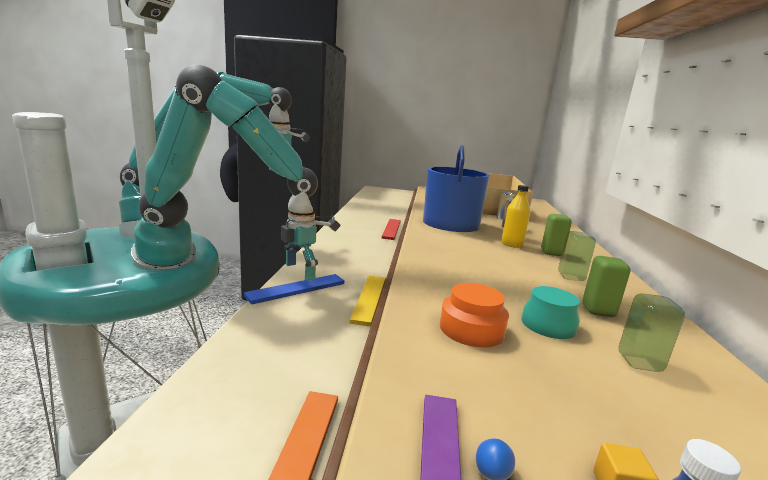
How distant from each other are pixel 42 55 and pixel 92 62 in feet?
1.35

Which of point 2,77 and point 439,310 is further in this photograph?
point 2,77

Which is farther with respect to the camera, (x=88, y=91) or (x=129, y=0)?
(x=88, y=91)

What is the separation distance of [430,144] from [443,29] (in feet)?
2.44

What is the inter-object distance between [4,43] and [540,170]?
410.3 centimetres

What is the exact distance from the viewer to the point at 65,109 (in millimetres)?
3149

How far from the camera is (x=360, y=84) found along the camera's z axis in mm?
2807

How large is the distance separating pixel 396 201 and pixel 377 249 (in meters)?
0.79

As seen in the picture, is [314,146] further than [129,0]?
Yes

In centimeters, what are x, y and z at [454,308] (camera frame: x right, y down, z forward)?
(14.5, 14.1, 82.5)

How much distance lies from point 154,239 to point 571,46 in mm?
2453

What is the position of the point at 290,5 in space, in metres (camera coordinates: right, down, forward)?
(-0.606, -1.521, 2.594)

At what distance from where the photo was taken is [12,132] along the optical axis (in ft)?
10.72

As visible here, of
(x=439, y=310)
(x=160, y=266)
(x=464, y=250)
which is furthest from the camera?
(x=464, y=250)

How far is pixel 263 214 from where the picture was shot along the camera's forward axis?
2.47m

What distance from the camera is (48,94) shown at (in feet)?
10.27

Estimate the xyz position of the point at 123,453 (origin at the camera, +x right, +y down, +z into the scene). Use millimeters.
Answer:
(-350, 286, 537)

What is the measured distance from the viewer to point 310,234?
971 mm

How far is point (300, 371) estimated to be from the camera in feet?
2.40

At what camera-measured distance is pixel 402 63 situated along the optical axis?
2.73 m

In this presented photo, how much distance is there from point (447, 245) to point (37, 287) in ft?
3.72

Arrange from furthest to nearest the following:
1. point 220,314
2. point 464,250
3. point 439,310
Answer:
point 220,314 → point 464,250 → point 439,310

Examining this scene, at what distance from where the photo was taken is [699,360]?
0.83 meters
